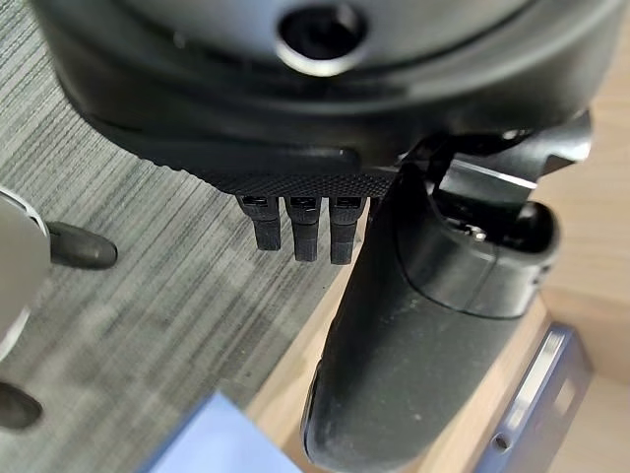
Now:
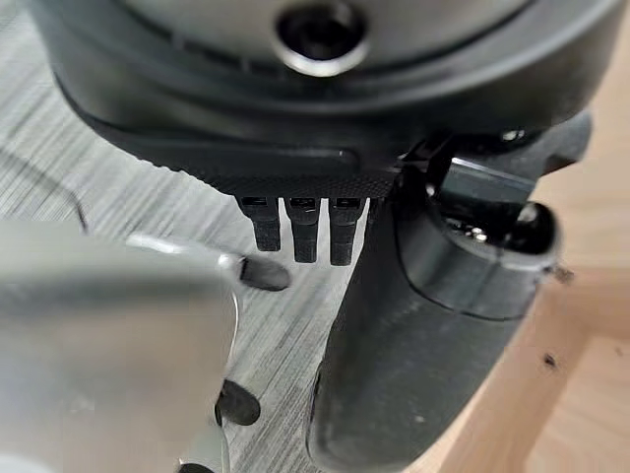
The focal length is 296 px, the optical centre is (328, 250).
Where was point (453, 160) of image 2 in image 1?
on the gripper
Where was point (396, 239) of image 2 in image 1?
on the gripper
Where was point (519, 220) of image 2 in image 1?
on the gripper
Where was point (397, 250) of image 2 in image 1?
on the gripper
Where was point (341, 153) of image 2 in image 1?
on the gripper
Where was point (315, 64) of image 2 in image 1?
moved
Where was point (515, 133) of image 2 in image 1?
on the gripper
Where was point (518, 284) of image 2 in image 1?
on the gripper
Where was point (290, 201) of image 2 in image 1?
on the gripper
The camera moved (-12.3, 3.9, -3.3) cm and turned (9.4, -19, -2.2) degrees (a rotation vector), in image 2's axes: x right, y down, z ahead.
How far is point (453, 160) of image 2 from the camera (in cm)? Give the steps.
Match in image 1: it moves with the camera, so can't triangulate
Depth by eye ≈ 5.2 cm
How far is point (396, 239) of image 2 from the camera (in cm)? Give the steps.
Match in image 1: it moves with the camera, so can't triangulate
Depth by eye ≈ 5.5 cm
